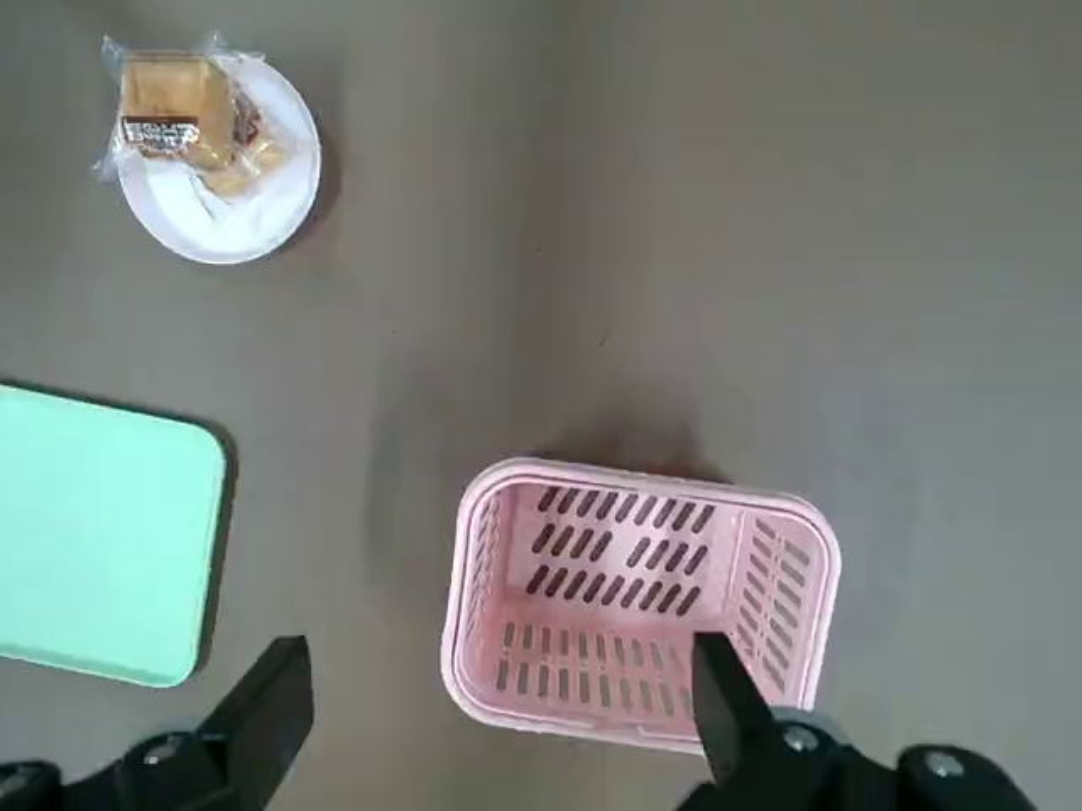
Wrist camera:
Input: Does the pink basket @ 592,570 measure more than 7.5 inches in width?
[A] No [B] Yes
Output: B
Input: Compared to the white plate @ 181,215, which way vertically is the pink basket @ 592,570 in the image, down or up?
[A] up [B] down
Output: B
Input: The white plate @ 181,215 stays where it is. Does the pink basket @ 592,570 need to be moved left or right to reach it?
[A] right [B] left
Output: B
